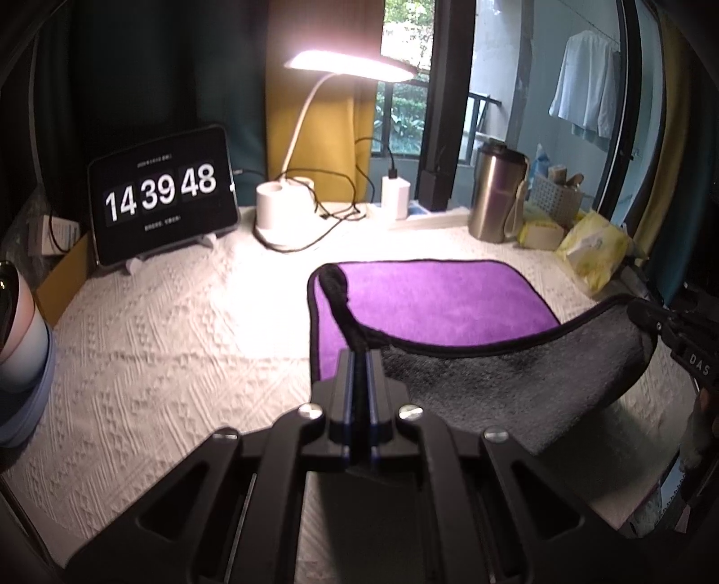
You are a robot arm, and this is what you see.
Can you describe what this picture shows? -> A black gripper is holding a purple and grey cloth on a table with a white textured cover, with a lit lamp, a screen showing the time and a metal flask near a window.
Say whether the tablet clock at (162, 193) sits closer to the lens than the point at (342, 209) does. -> yes
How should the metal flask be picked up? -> Grip it firmly around the body and keep it upright in case there is liquid inside.
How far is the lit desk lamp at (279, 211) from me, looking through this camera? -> 15.1 inches
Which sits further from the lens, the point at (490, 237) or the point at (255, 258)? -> the point at (490, 237)
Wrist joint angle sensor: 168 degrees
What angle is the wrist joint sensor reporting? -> 168 degrees
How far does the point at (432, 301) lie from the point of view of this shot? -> 12.0 inches
